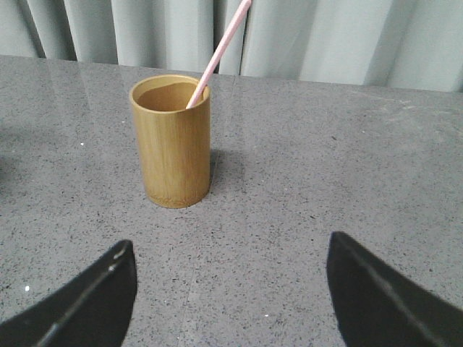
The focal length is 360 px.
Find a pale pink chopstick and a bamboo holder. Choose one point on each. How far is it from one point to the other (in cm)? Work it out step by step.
Pale pink chopstick: pixel (240, 14), depth ≈ 33.9 cm
Bamboo holder: pixel (172, 133), depth ≈ 34.1 cm
Difference in the image plane ≈ 13.0 cm
Depth difference = 34.1 - 33.9 = 0.2 cm
Straight-line distance = √(difference in the image plane² + depth difference²) = √(13.0² + 0.2²) = 13.0 cm
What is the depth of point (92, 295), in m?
0.082
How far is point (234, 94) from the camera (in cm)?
63.3
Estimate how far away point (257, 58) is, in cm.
67.3
